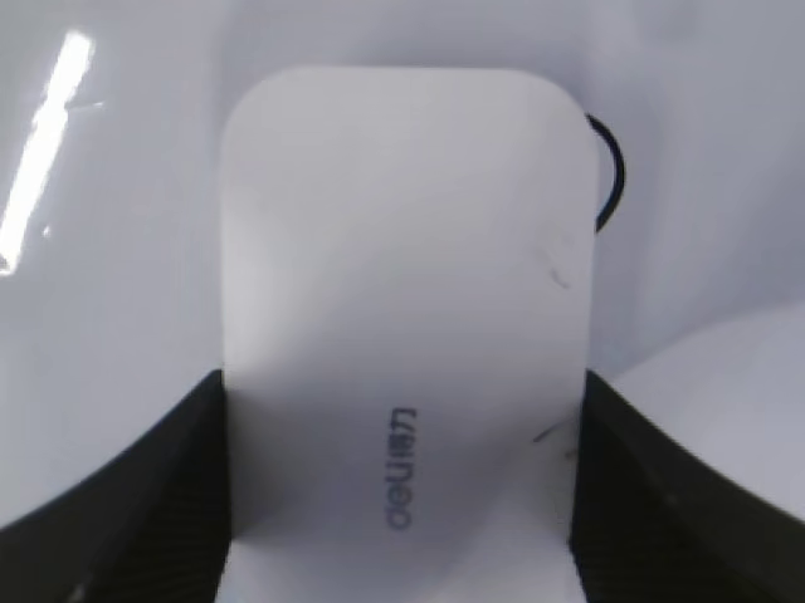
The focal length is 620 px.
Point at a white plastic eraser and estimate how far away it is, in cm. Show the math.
Pixel: (409, 210)
Edges: (224, 335), (586, 335)
Span in the image = 586 − 224 = 362 px
Physical span ≈ 5.9 cm
Depth = focal length × physical span / span in the image = 620 × 5.9 / 362 = 10.1 cm
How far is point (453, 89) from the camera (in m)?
0.10
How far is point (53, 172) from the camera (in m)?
0.14
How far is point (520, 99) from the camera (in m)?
0.10
